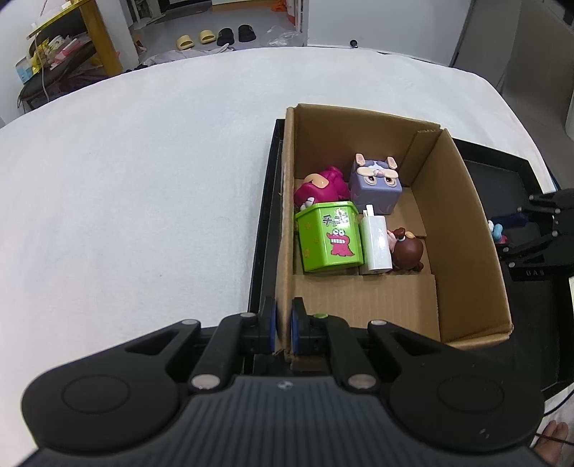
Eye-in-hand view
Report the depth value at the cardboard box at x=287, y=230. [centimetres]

15.3 cm.

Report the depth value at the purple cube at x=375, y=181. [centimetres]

23.8 cm.

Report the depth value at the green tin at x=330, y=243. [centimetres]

20.0 cm.

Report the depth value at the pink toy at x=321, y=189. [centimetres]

23.5 cm.

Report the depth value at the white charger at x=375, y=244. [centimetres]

21.3 cm.

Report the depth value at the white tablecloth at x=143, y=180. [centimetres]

31.4 cm.

